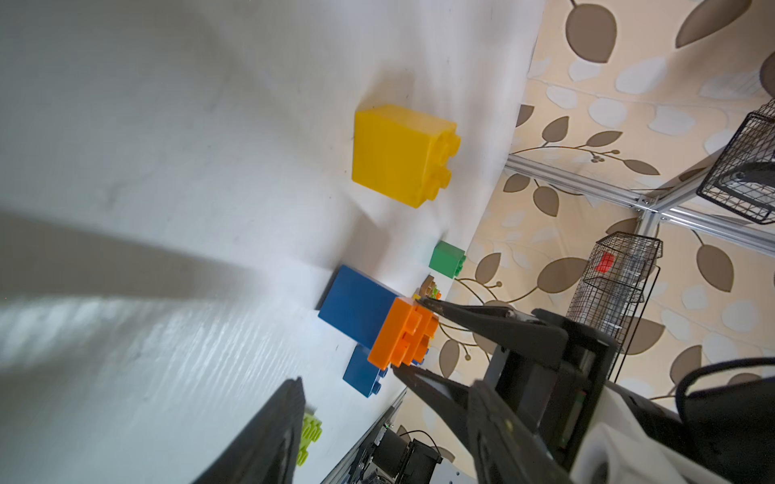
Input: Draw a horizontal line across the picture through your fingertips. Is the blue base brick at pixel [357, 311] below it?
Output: nope
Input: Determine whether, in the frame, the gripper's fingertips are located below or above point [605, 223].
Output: below
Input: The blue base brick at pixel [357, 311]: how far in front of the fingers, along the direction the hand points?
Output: around 5.8 centimeters
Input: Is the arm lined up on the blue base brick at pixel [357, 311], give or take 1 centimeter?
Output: nope
